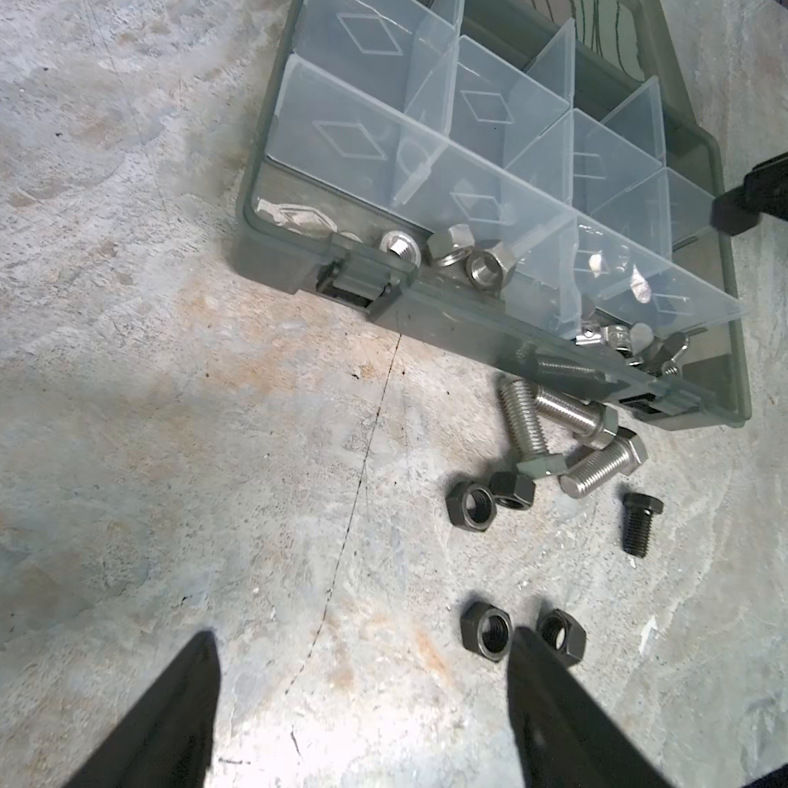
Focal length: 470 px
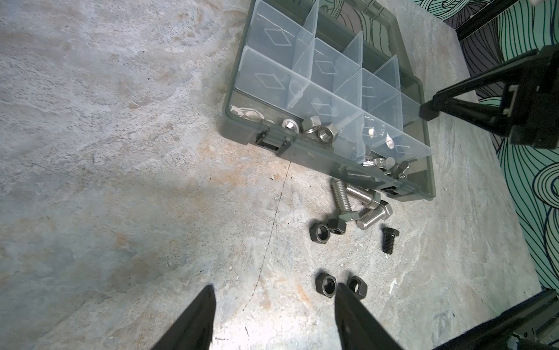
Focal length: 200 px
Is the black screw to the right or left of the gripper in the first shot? Right
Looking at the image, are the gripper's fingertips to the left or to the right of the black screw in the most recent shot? Left
